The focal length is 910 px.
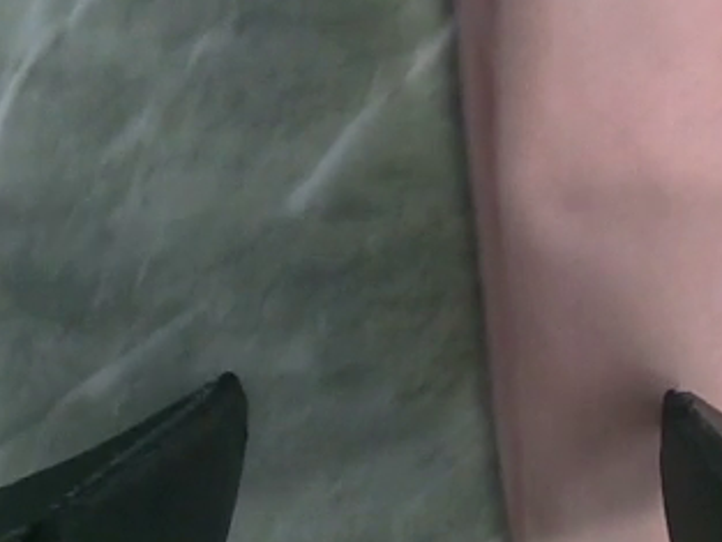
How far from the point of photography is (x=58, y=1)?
13.2cm

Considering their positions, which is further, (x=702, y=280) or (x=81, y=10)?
(x=702, y=280)

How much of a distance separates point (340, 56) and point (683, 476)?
3.27 inches

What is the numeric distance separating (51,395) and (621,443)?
98mm

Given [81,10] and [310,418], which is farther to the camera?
[310,418]

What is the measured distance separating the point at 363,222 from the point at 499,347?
33mm

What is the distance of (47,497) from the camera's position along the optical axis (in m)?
0.099

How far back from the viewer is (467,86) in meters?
0.149

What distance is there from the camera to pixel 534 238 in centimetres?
14.8

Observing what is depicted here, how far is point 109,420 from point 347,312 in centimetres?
4.3

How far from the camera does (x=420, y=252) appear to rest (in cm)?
16.1

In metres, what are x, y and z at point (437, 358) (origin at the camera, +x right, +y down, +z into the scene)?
(0.014, 0.016, 0.168)

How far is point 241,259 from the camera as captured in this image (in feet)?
0.496

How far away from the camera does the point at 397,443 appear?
171 mm

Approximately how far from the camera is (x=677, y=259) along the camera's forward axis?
15.4 centimetres

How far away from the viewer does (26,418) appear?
14.8cm

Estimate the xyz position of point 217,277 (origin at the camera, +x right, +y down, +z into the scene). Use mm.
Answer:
(-23, 1, 151)

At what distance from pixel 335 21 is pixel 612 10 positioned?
0.044 m

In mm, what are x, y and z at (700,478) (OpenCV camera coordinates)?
(44, 27, 113)
